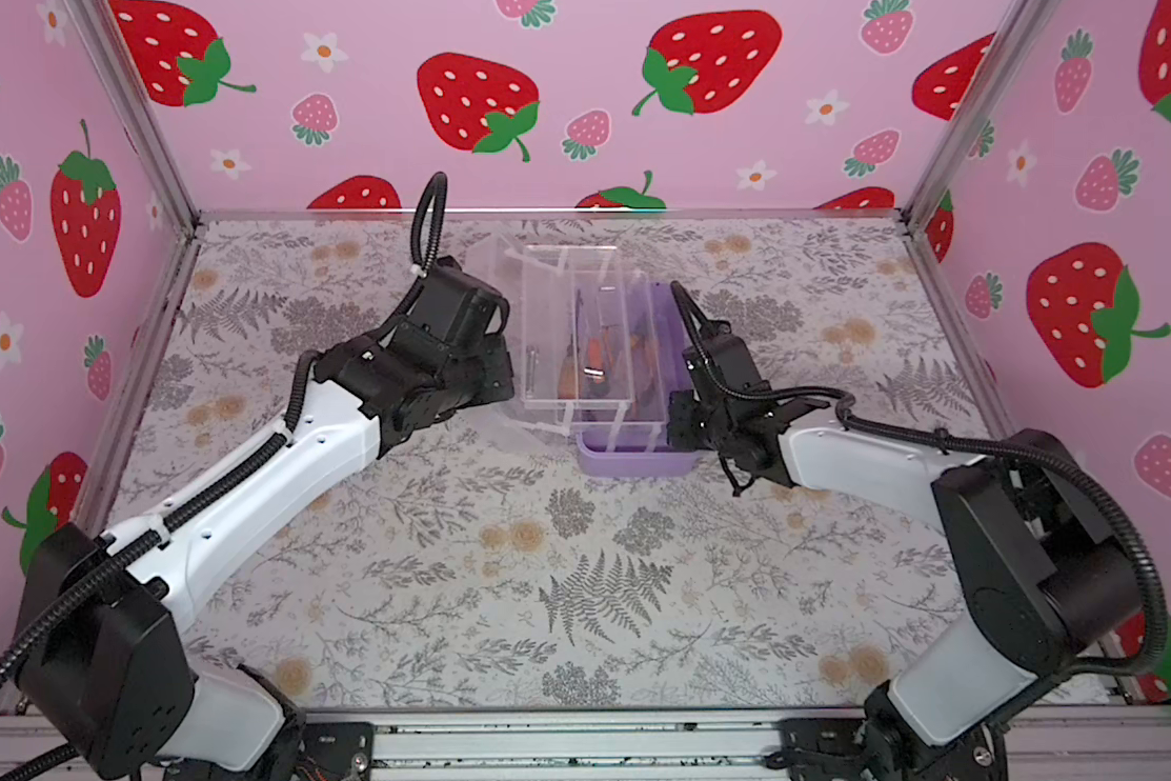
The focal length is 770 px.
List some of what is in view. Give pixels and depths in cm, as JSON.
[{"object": "large orange handled screwdriver", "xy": [597, 383], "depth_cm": 91.2}, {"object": "purple plastic tool box", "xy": [627, 325], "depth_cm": 91.2}, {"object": "aluminium front rail frame", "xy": [554, 777], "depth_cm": 75.2}]
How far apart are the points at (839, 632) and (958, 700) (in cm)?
25.8
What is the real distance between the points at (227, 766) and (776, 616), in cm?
57.0
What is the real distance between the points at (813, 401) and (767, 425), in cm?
4.8
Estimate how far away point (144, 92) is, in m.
1.087
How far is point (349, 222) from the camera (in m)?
1.236
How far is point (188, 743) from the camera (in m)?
0.546
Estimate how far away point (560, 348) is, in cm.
102.1
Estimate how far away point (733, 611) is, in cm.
84.8
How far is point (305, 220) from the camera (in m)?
1.254
